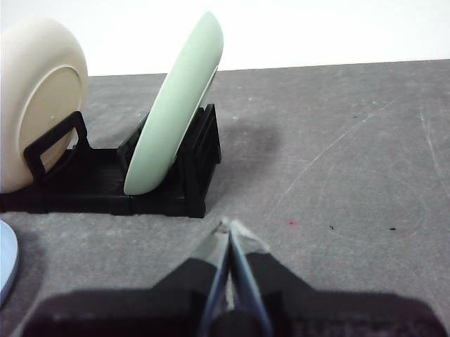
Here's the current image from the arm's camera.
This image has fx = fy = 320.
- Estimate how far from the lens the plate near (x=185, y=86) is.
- Roughly 24.0 cm.
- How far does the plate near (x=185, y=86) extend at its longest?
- Roughly 17.2 cm.
